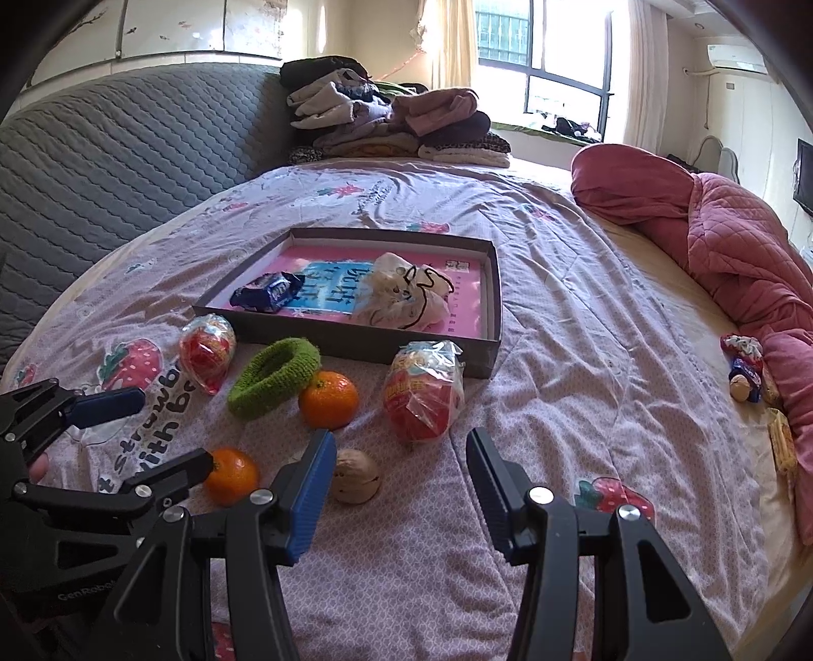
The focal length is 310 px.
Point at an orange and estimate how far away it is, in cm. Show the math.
Location: (329, 402)
Edges: (310, 425), (348, 379)
Size in the image = √((348 - 310)² + (425 - 379)²) = 60 px
True size ≈ 4.1 cm
Depth = focal length · true size / size in the image = 310 · 4.1 / 60 = 21.2 cm
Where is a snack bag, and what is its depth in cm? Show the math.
Location: (425, 398)
Edges: (384, 392), (463, 390)
Size in the image = √((463 - 384)² + (392 - 390)²) = 79 px
True size ≈ 4.8 cm
Depth = focal length · true size / size in the image = 310 · 4.8 / 79 = 18.8 cm
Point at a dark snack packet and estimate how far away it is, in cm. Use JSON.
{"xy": [269, 292], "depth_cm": 28.5}
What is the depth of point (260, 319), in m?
0.257
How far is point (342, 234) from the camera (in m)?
0.432
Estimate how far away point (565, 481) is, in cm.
16.7
